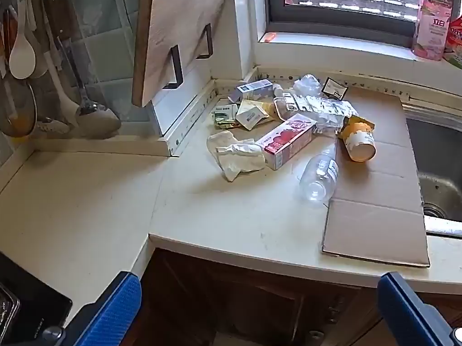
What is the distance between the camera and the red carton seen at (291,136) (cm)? Maybe 50.8 cm.
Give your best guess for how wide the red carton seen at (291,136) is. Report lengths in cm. My estimate is 6.3 cm.
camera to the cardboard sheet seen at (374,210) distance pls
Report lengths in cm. 41.9 cm or so.
